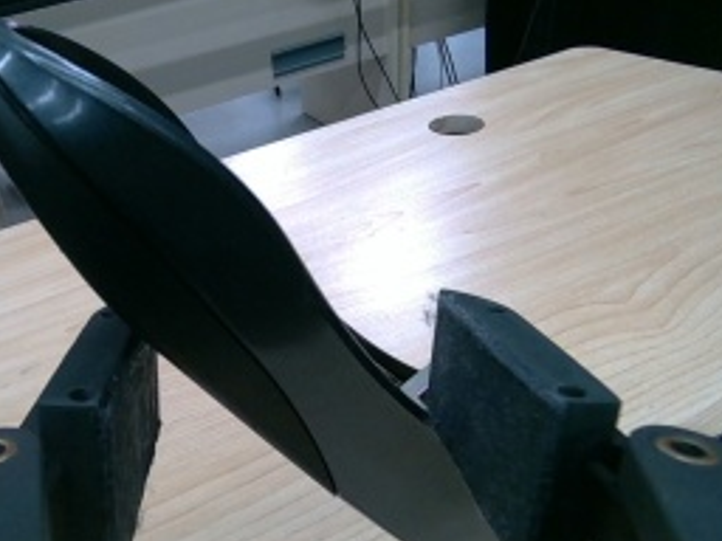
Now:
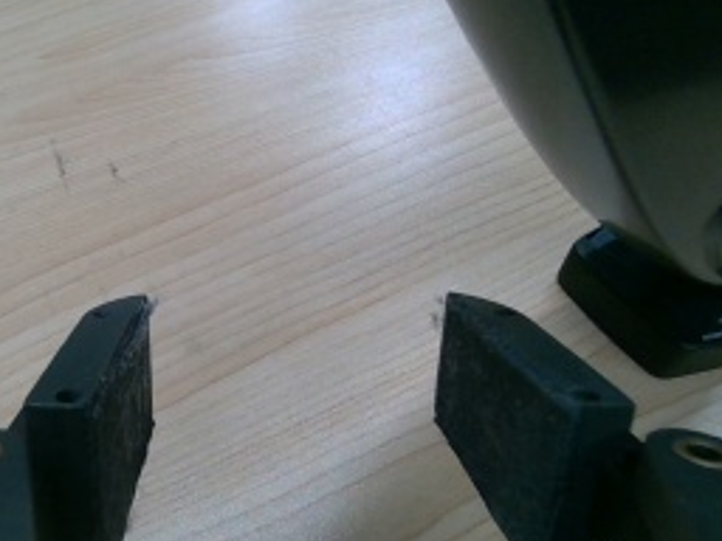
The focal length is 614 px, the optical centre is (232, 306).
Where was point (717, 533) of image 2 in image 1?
on the gripper
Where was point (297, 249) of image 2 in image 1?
[272, 533]
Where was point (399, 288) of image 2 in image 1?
out of view
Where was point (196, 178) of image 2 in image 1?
[191, 458]
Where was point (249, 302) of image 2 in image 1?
out of view
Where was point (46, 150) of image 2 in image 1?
hidden
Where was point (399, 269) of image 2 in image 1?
out of view
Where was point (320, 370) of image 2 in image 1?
out of view
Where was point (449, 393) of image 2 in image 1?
on the gripper
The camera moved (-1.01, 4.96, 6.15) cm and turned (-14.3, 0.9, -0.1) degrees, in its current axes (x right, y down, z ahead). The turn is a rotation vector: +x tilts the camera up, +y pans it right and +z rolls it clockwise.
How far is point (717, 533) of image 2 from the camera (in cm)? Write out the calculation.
In image 1: it moves with the camera, so can't triangulate
Depth by eye ≈ 5.5 cm
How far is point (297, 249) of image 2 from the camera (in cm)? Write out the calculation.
In image 1: (272, 533)
Lens distortion: small
With the camera's turn undone = (272, 533) rotated by (14.3, -0.9, 0.1) degrees = (260, 370)
Disparity in y = 370 - 249 = 121 px
Pixels from centre = 370 - 306 = 64 px
Depth = (focal length · move down - pixels from centre · move ahead) / disparity = (614 · 4.96 - 64 · 6.15) / 121 = (3045.44 - 393.6) / 121 = 2651.84 / 121 = 21.9 cm
